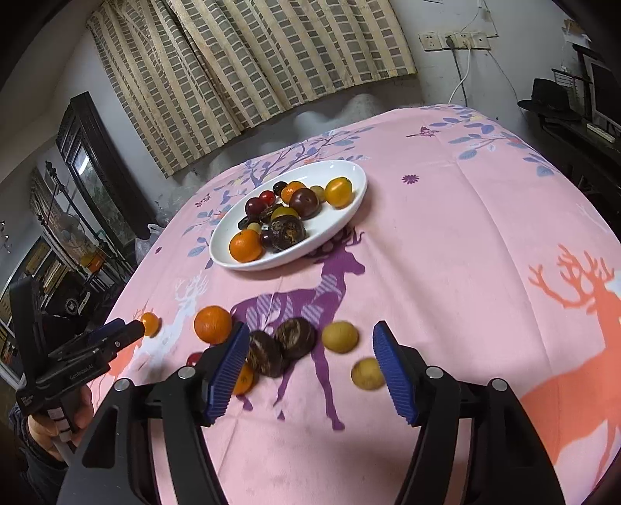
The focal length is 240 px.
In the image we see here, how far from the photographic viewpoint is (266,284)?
0.915 ft

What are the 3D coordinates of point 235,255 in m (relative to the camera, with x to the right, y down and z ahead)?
(-0.100, -0.012, 0.299)

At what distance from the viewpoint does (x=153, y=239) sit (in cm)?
120.1

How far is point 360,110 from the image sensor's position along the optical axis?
2.900 feet

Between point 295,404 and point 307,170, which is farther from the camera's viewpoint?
point 307,170

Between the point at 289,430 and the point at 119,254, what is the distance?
223.5 centimetres

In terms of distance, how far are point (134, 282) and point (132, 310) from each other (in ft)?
0.386

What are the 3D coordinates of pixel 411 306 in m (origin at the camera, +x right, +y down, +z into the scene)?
(0.079, 0.033, 0.176)

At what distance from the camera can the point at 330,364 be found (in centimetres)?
17.9

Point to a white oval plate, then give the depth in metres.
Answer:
(349, 171), 0.346 metres

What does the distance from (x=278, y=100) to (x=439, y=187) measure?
84.5cm

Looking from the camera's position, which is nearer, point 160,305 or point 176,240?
point 160,305

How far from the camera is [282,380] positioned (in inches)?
7.26

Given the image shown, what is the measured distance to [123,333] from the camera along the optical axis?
164mm

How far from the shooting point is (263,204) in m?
0.381

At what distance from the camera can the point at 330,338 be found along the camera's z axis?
0.175m

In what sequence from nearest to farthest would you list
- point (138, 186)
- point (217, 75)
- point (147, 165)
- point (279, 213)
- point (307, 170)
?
1. point (279, 213)
2. point (307, 170)
3. point (217, 75)
4. point (147, 165)
5. point (138, 186)

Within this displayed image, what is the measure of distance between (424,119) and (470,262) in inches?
18.21
